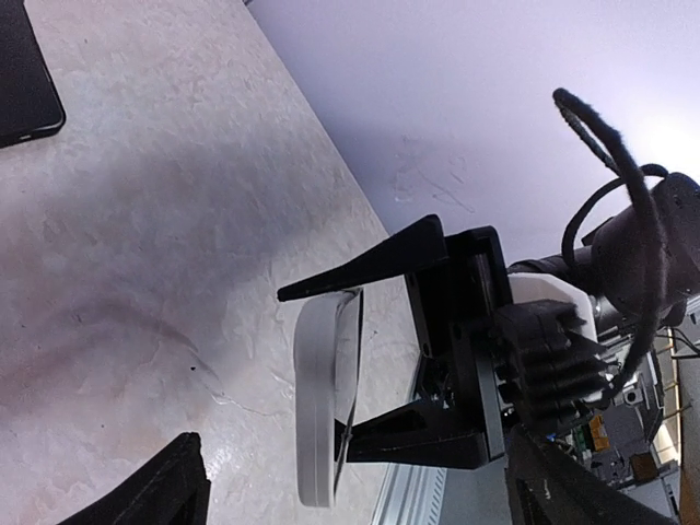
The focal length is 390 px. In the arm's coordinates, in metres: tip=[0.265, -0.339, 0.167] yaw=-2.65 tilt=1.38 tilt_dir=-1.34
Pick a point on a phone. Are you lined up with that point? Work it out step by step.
Phone: at (33, 114)
Going straight down, the gripper lands at: (120, 484)
Offset right in the picture ≈ -0.163 m
Offset up in the picture ≈ 0.170 m
Picture right, in the arm's axes = (cos(yaw), sin(yaw)) = (cos(-2.65), sin(-2.65)) = (-0.882, -0.472)
Picture up, in the arm's axes = (-sin(yaw), cos(yaw)) = (0.472, -0.882)
Move = offset right × picture right + offset up × picture up = -0.163 × (-0.882, -0.472) + 0.170 × (0.472, -0.882) = (0.224, -0.073) m
New position = tip + move = (0.265, -0.339) + (0.224, -0.073) = (0.489, -0.412) m
Length of the move = √(0.224² + (-0.073)²) = 0.236 m
Lined up (within 0.02 m)? 0.236 ≥ 0.02, so no
